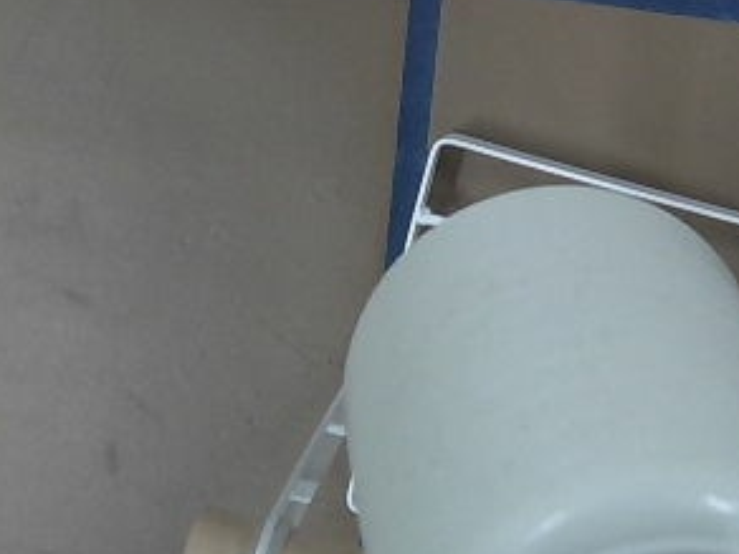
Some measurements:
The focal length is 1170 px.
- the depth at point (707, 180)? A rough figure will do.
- Looks like 14in.
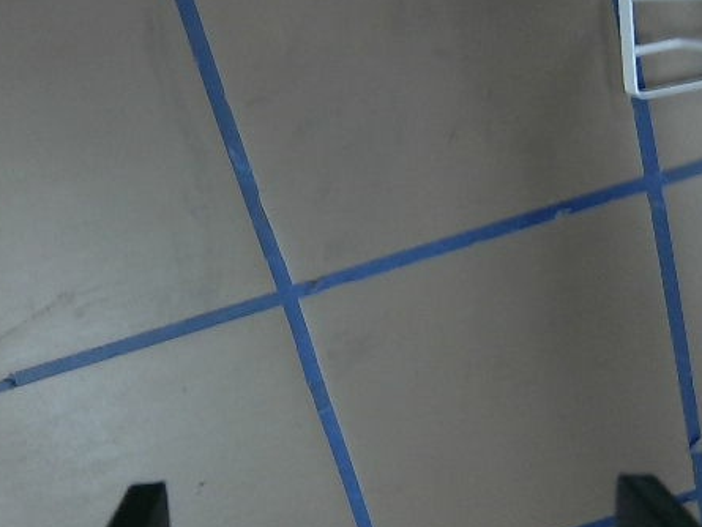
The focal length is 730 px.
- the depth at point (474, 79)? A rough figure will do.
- Looks like 17in.
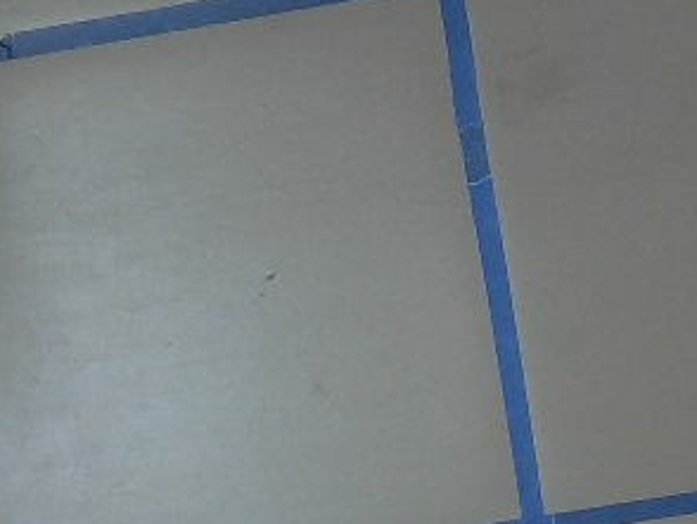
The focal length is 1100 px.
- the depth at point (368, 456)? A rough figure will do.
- Looks like 19in.
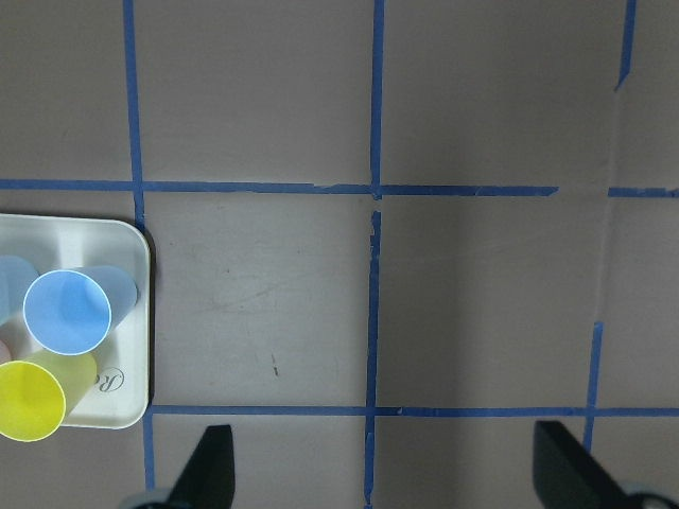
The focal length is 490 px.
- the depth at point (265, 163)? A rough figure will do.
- Looks like 19in.
